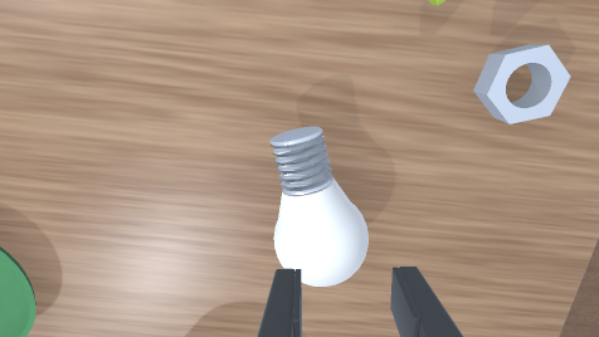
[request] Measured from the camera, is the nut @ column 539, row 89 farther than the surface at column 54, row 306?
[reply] No.
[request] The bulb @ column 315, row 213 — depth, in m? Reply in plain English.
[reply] The camera sees the bulb @ column 315, row 213 at a depth of 0.170 m.
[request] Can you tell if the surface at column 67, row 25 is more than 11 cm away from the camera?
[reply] Yes.
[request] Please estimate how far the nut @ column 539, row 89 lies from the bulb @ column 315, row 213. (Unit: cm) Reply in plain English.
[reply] distance from the nut @ column 539, row 89 to the bulb @ column 315, row 213 is roughly 12.2 cm
